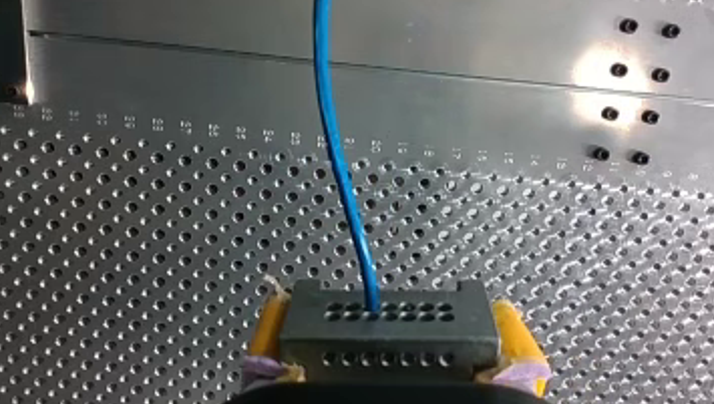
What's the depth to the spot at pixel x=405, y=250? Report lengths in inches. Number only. 17.7
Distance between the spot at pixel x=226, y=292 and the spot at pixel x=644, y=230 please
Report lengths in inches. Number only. 12.4
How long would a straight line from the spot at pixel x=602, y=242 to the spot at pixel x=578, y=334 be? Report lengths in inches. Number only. 3.1
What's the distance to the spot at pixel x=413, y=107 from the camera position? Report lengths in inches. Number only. 16.7
